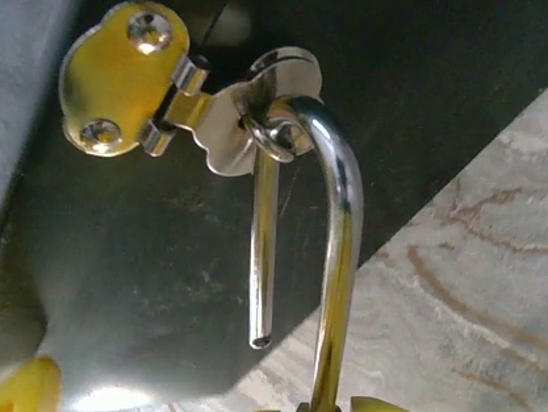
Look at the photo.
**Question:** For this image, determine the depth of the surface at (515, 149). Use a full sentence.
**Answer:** From the lens, the surface at (515, 149) is about 10.4 centimeters away.

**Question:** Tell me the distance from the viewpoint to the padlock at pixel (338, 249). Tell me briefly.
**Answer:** The padlock at pixel (338, 249) sits 7.0 centimeters from the camera.

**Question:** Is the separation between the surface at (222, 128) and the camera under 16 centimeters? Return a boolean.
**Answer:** true

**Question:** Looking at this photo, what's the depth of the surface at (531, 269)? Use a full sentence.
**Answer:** The distance between the camera and the surface at (531, 269) comes out to 9.8 centimeters.

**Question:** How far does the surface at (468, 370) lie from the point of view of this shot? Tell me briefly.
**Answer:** The scene depth at the surface at (468, 370) is 10.5 centimeters.

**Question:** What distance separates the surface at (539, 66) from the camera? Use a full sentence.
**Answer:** The range from the camera to the surface at (539, 66) is 9.6 centimeters.

